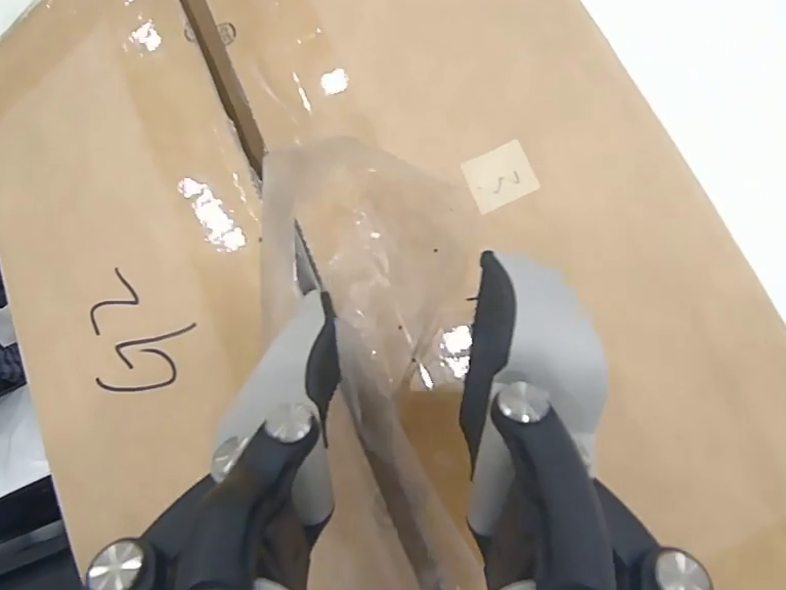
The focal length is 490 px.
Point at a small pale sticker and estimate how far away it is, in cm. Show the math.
Location: (500, 182)
Endpoints: (470, 190), (530, 162)
Apparent span = √((530 - 470)² + (190 - 162)²) = 66 px
True span ≈ 2.1 cm
Depth = focal length · true span / apparent span = 490 · 2.1 / 66 = 15.6 cm
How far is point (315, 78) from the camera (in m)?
0.170
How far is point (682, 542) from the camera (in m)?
0.128
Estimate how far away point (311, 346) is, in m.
0.105
